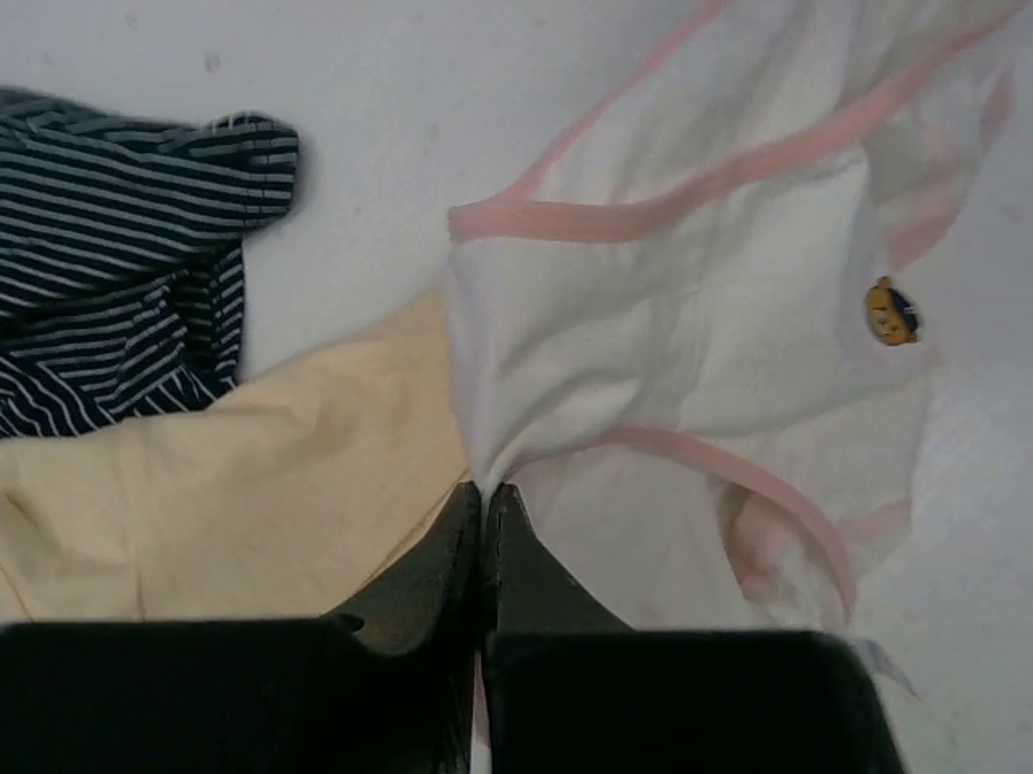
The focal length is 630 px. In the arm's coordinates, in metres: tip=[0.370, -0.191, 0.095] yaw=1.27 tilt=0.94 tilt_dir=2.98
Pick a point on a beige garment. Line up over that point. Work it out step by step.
Beige garment: pixel (263, 503)
Spot straight below the gripper: (542, 478)
Error right in the picture ≈ -0.100 m
Error up in the picture ≈ -0.010 m
Picture right, in the arm's axes = (cos(yaw), sin(yaw)) = (cos(1.27), sin(1.27)) = (0.296, 0.955)
Picture up, in the arm's axes = (-sin(yaw), cos(yaw)) = (-0.955, 0.296)
Move = error right * picture right + error up * picture up = -0.100 * (0.296, 0.955) + (-0.010) * (-0.955, 0.296) = (-0.020, -0.098) m
New position = tip + move = (0.370, -0.191) + (-0.020, -0.098) = (0.350, -0.289) m
Distance to move = sqrt((-0.020)^2 + (-0.098)^2) = 0.100 m
Lined up already (within 0.02 m)? 0.100 >= 0.02, so no
